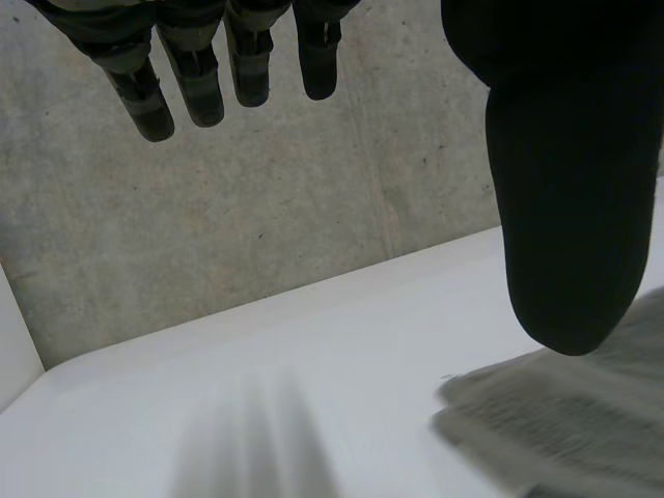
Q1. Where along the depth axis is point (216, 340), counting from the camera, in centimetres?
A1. Approximately 53.4 centimetres.

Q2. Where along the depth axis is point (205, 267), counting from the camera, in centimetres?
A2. Approximately 63.9 centimetres.

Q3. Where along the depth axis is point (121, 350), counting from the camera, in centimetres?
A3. Approximately 58.3 centimetres.

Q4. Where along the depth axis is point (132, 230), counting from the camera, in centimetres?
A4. Approximately 60.6 centimetres.

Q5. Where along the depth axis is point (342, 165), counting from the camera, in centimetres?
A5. Approximately 67.6 centimetres.

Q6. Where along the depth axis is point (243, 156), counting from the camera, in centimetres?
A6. Approximately 63.3 centimetres.

